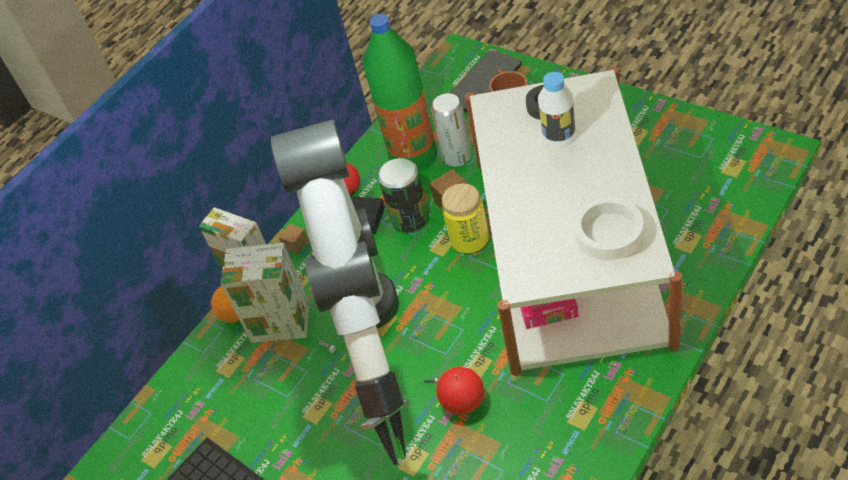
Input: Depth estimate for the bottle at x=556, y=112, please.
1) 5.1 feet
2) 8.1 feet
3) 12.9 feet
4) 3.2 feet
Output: 1
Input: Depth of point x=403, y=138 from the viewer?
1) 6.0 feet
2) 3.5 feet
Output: 1
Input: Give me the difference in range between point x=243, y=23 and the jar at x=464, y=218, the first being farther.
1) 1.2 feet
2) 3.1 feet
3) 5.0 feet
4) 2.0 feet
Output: 1
